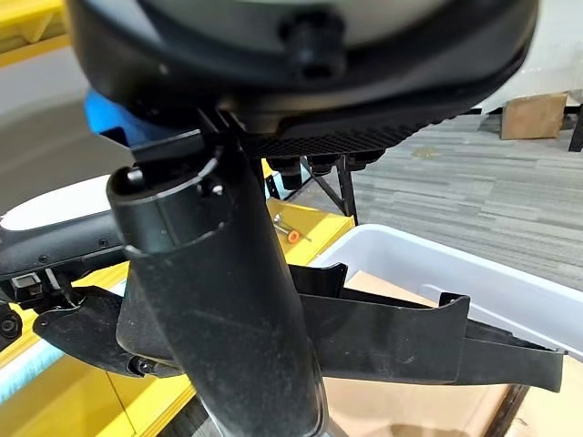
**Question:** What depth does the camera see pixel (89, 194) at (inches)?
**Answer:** 6.1in

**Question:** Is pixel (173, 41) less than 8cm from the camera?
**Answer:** yes

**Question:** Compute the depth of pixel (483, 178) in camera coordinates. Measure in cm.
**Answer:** 129.4cm

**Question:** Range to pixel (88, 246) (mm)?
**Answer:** 135mm

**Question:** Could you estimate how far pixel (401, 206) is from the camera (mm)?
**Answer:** 1329mm

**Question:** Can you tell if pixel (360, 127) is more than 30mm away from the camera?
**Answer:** yes

